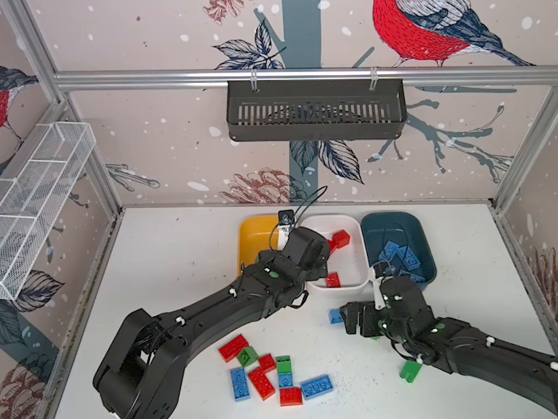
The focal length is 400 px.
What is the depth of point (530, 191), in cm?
117.6
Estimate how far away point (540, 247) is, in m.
1.072
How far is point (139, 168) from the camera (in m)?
1.177
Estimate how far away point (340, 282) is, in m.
1.033
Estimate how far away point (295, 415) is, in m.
0.843
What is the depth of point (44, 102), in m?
0.954
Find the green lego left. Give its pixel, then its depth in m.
(248, 355), 0.898 m
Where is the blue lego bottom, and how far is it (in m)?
(319, 385), 0.861 m
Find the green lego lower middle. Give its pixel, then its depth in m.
(283, 361), 0.897 m
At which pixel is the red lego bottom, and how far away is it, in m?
(292, 397), 0.853 m
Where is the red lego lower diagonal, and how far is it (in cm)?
(258, 379), 87.0 cm
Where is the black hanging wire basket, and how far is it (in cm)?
(258, 111), 95.8 cm
